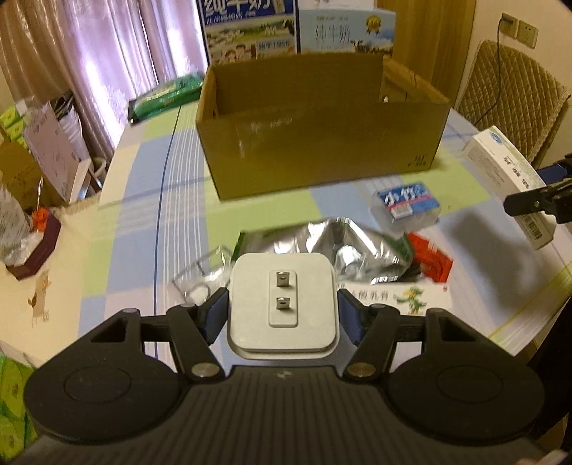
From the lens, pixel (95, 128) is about 49 inches away.
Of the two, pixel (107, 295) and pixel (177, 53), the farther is pixel (177, 53).
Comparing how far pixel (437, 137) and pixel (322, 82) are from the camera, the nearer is pixel (437, 137).
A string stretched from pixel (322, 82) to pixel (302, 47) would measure 8 inches.
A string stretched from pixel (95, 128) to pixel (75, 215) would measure 33 inches.
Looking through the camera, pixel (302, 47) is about 22 inches away.
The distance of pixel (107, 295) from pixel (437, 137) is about 20 inches.
